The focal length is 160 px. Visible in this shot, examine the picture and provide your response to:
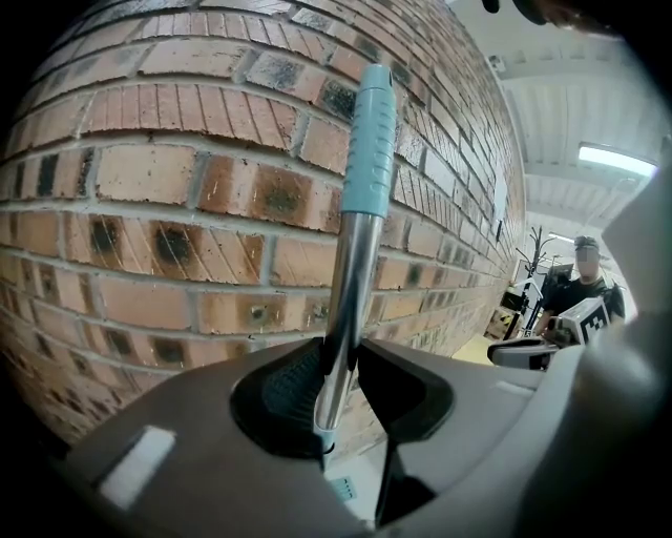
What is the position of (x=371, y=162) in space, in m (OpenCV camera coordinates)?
(0.016, -0.049, 0.069)

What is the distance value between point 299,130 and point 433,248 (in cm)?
27.5

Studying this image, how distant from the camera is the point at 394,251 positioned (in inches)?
8.58

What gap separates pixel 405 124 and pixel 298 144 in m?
0.162

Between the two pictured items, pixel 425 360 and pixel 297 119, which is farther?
pixel 297 119

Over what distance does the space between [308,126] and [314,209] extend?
0.270 ft

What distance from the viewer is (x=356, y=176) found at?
71 mm

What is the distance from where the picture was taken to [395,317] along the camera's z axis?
26.8cm

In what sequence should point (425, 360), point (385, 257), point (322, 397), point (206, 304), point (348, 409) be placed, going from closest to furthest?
point (425, 360) < point (322, 397) < point (206, 304) < point (385, 257) < point (348, 409)

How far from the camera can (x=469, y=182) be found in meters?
0.292

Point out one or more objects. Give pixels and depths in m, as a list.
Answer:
- teal grip [373,138]: 0.066 m
- mop [350,263]: 0.078 m
- metal shaft [341,346]: 0.085 m

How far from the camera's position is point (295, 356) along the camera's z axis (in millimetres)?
74

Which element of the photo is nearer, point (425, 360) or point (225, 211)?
point (425, 360)

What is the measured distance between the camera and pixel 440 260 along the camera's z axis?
11.62 inches

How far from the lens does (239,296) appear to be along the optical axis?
0.449ft

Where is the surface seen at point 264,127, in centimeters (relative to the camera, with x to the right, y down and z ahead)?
(-6.4, -11.9, 10.5)

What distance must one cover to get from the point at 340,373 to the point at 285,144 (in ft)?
0.616

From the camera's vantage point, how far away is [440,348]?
1.638 ft
